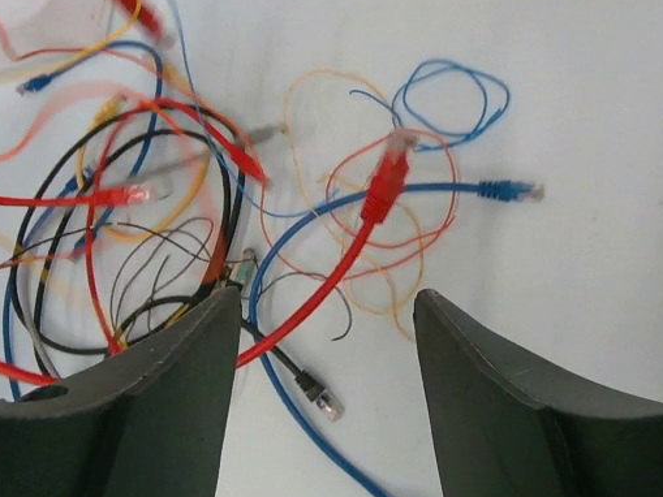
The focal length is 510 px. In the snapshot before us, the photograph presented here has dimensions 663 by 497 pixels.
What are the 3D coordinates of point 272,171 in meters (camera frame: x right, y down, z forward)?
(-0.052, -0.069, 0.452)

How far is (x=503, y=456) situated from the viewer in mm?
74

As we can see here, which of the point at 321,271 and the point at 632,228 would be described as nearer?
the point at 632,228

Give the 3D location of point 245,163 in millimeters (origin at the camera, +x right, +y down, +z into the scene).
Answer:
(-78, -77, 458)

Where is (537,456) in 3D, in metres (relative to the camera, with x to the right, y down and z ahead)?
(0.025, 0.025, 0.062)

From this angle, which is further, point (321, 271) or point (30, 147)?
point (30, 147)

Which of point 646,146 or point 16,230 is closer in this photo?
point 646,146

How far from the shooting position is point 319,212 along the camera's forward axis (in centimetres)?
40.6

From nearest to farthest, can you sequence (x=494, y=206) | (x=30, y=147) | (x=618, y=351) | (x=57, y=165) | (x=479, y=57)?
1. (x=618, y=351)
2. (x=494, y=206)
3. (x=479, y=57)
4. (x=57, y=165)
5. (x=30, y=147)

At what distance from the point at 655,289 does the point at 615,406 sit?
0.30m

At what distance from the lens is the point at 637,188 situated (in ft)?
1.09

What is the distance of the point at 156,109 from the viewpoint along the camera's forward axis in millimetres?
524

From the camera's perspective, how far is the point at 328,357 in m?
0.39

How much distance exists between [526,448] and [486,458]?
19mm

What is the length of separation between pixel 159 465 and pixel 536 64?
0.39m

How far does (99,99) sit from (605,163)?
51.6cm

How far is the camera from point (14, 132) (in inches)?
24.52

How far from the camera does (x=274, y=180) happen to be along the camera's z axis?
0.45 metres

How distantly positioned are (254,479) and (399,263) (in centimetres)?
20.2

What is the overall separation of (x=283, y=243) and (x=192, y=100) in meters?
0.20

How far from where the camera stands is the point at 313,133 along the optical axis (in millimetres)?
445

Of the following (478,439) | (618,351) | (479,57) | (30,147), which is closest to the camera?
(478,439)

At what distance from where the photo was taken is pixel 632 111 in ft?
1.13
